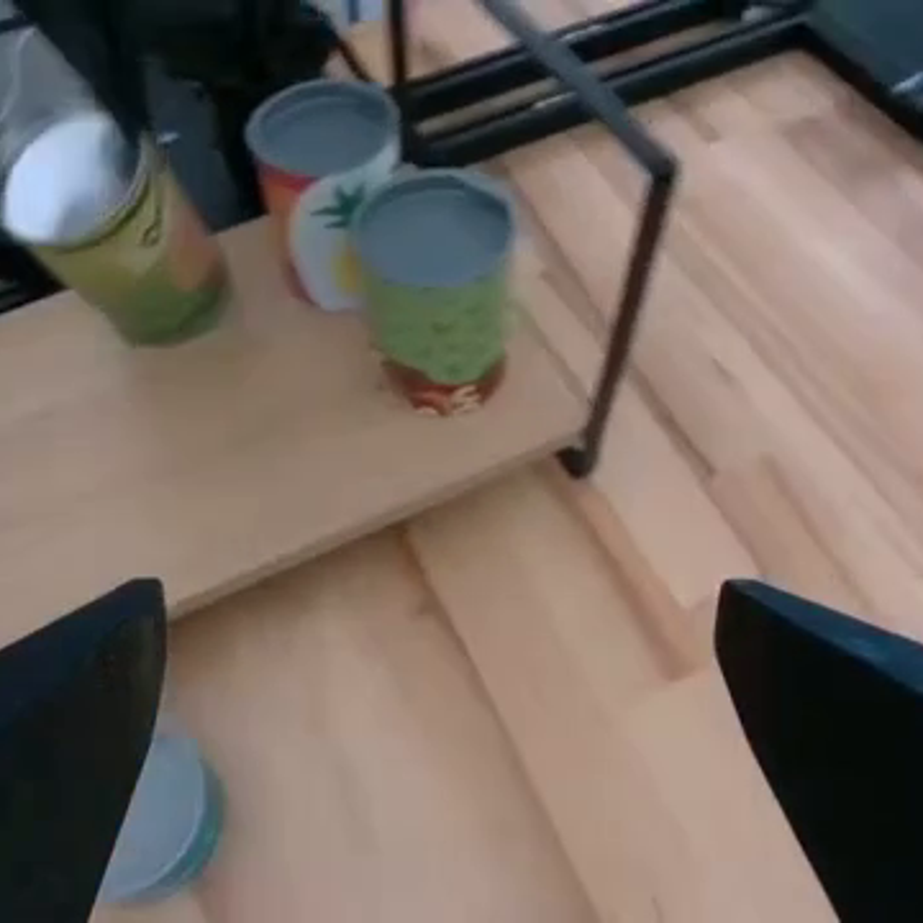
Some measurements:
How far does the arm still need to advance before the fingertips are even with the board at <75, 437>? 27 cm
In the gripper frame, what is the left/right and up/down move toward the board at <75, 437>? 15 cm to the left, 7 cm down
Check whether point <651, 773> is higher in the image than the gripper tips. no
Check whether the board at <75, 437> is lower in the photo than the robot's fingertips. no
